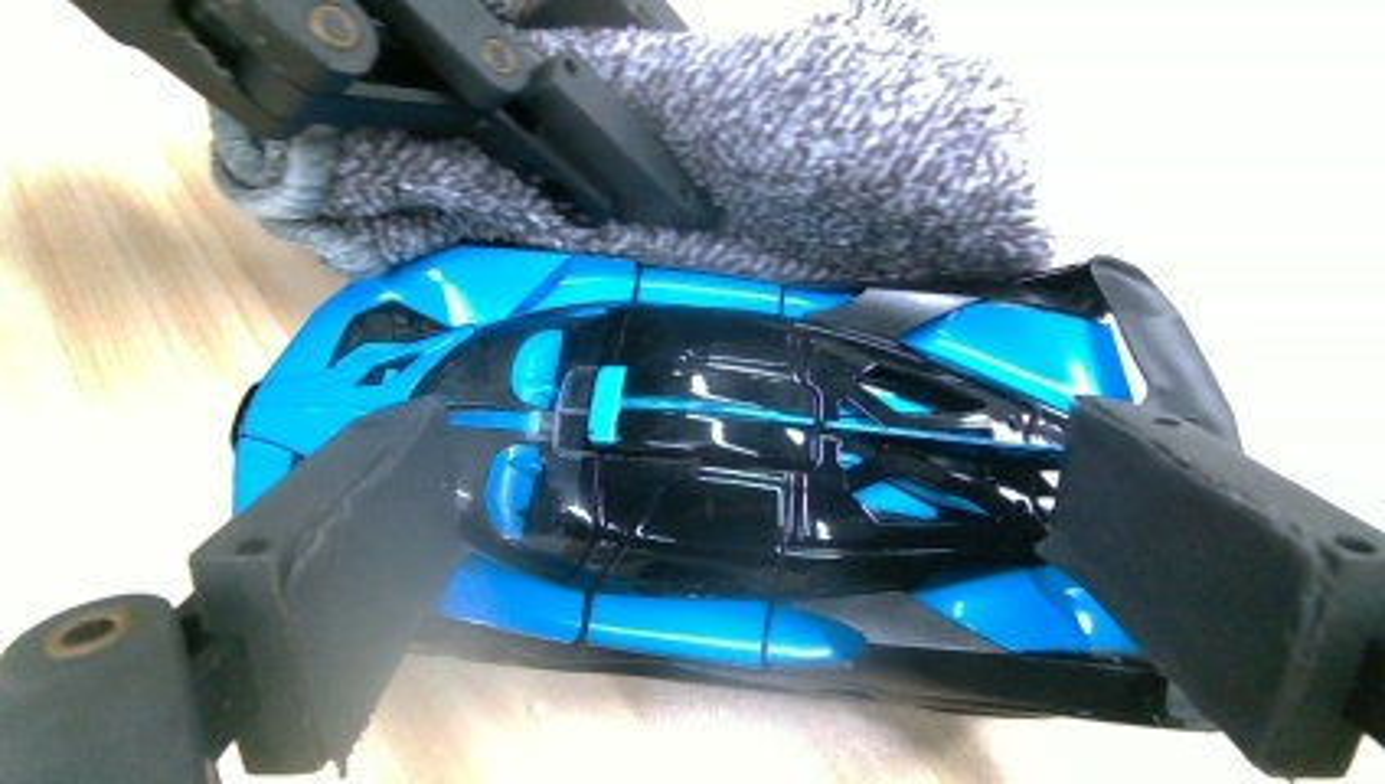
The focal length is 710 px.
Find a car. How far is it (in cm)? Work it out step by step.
Position in the image: (762, 452)
Opposite edges: (716, 681), (744, 277)
Size in the image = √((744 − 716)² + (681 − 277)²) = 405 px
Physical size ≈ 6.1 cm
Distance from the camera = focal length × physical size / size in the image = 710 × 6.1 / 405 = 10.7 cm
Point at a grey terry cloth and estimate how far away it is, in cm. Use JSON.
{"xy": [844, 132], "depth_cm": 10.6}
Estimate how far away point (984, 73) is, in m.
0.11
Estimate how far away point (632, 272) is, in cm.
11.9
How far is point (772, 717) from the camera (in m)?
0.11
